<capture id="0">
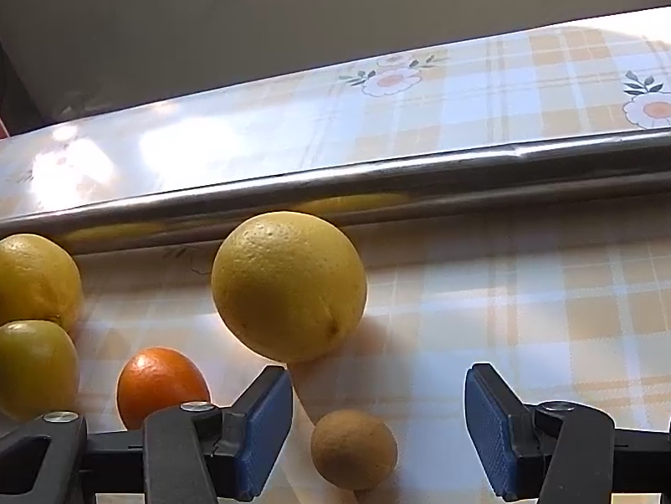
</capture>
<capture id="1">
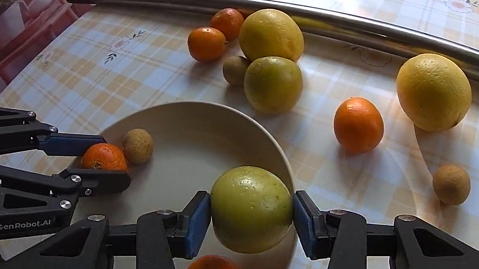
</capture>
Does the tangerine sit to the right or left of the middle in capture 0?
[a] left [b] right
a
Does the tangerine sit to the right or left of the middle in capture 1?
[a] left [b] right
b
